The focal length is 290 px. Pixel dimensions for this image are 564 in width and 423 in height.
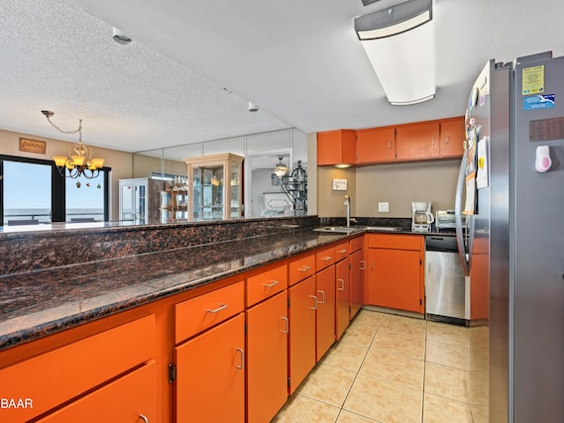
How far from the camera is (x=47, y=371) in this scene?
0.61 meters

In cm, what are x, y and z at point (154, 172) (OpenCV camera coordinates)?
(-287, -86, 636)

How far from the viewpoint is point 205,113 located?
370 centimetres

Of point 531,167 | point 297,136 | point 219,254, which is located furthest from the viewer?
point 297,136

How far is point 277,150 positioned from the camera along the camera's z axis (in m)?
4.68

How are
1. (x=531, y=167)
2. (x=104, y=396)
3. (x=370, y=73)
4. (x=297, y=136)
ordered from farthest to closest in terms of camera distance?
1. (x=297, y=136)
2. (x=370, y=73)
3. (x=531, y=167)
4. (x=104, y=396)

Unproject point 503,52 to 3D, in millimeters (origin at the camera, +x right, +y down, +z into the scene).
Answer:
(1346, -975, 1836)

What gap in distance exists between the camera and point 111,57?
2.30 meters

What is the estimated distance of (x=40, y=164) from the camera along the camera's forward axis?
4.79 meters

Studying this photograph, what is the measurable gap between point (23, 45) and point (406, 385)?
364cm

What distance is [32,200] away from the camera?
4.69 meters

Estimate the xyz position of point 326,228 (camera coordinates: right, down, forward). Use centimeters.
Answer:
(52, 20, 347)

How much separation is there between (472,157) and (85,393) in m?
1.82

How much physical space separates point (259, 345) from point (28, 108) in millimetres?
4100

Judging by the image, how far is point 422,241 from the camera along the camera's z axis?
3046mm

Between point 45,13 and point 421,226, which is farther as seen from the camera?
point 421,226

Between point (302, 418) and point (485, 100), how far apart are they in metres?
1.81

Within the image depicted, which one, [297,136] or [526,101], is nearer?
[526,101]

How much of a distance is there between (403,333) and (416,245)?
88 cm

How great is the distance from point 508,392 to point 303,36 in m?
1.91

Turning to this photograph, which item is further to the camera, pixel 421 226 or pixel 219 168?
pixel 219 168

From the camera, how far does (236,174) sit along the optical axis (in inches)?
197

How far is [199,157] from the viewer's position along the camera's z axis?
516 centimetres
